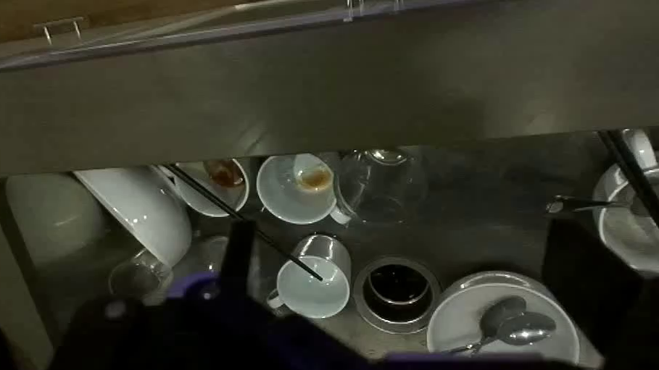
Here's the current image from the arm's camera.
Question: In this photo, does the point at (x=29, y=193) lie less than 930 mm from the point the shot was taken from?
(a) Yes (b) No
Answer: (a)

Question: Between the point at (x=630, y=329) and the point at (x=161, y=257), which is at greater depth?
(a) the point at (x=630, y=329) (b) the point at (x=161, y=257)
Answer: (b)

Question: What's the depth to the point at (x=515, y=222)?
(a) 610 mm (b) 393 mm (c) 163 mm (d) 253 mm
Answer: (a)

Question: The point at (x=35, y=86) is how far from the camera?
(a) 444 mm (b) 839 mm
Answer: (a)

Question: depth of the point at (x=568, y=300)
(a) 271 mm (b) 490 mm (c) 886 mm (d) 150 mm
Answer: (d)

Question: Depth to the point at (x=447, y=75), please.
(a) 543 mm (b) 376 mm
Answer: (b)

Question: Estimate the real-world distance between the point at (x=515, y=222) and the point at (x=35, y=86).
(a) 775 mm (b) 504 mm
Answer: (b)

